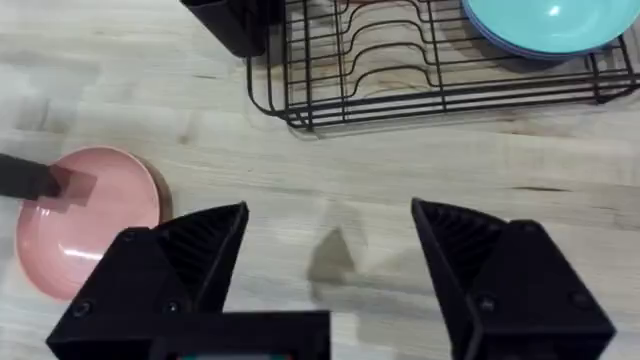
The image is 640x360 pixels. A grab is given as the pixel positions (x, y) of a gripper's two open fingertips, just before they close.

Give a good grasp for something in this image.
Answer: [[434, 88], [434, 109]]

